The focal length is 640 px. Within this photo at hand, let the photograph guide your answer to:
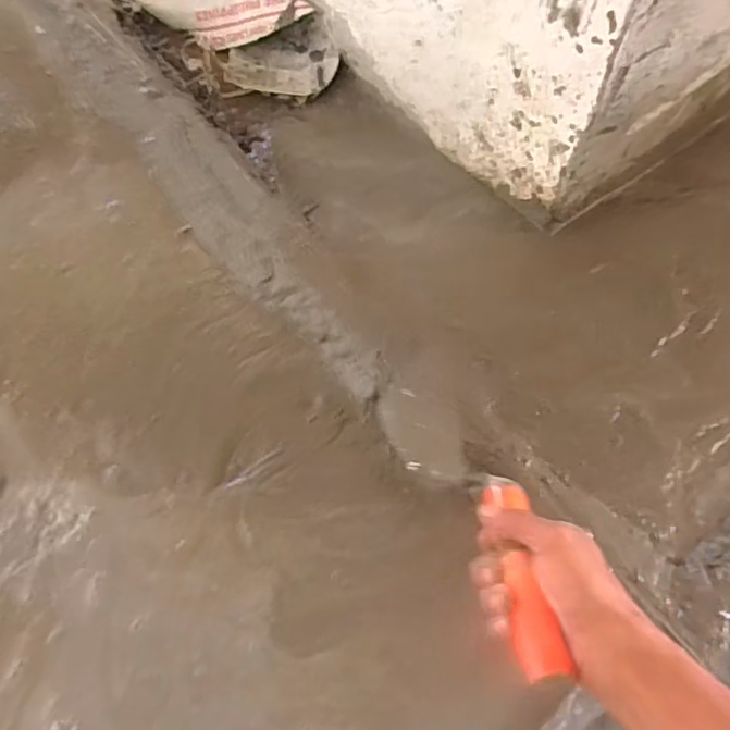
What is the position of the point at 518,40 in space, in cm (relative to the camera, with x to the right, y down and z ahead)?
(13.8, -28.9, 57.2)

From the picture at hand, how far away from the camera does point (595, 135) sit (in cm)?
58.2

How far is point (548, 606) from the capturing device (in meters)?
0.37

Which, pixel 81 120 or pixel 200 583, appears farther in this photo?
pixel 81 120

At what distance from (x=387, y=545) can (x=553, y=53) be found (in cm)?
45.1

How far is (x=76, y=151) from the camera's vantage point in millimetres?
754

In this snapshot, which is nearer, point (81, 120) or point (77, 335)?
point (77, 335)

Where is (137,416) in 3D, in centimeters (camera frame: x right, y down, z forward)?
(-21.8, 5.0, 62.4)

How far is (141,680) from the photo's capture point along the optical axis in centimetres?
52.2

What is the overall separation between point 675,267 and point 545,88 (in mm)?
244

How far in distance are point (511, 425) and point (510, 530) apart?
20.1cm

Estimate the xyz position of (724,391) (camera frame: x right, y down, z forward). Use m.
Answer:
(0.354, 0.026, 0.609)

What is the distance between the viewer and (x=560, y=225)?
2.250 feet

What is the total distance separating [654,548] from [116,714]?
47.1cm

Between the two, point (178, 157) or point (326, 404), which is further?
point (178, 157)

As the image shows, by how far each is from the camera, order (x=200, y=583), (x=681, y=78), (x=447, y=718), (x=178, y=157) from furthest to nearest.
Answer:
(x=178, y=157) → (x=681, y=78) → (x=200, y=583) → (x=447, y=718)

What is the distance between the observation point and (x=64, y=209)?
72.1 cm

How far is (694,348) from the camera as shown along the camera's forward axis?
2.057ft

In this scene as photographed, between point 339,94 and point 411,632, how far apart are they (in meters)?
0.66

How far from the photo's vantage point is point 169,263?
2.259ft

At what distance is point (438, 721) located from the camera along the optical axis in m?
0.51

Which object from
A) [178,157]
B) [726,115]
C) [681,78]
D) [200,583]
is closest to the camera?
[200,583]

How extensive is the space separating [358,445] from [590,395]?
229 mm
